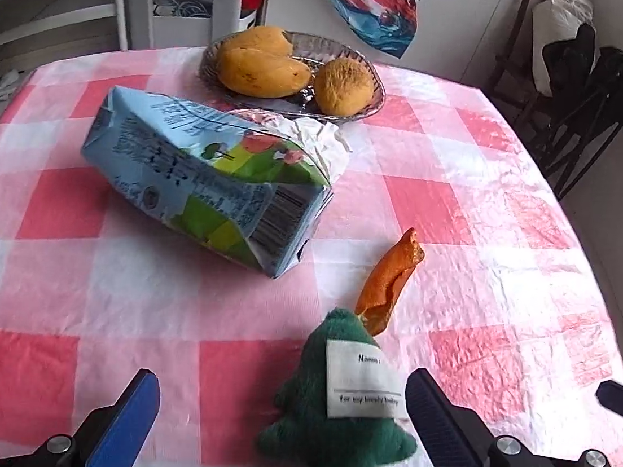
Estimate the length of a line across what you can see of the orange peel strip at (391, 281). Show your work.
Actual size ≈ 1.8 cm
Edge pixels: (372, 270), (404, 288)
Size in pixels = √((404 − 372)² + (288 − 270)²) = 37 px
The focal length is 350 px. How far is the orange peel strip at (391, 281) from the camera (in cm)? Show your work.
Distance from the camera = focal length × actual size ÷ size in pixels = 350 × 1.8 ÷ 37 = 17.0 cm
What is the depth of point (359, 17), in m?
0.808
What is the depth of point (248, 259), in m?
0.139
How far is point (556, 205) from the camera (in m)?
0.242
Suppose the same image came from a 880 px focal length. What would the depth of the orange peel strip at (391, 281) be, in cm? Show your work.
Distance from the camera = focal length × actual size ÷ size in pixels = 880 × 1.8 ÷ 37 = 42.8 cm
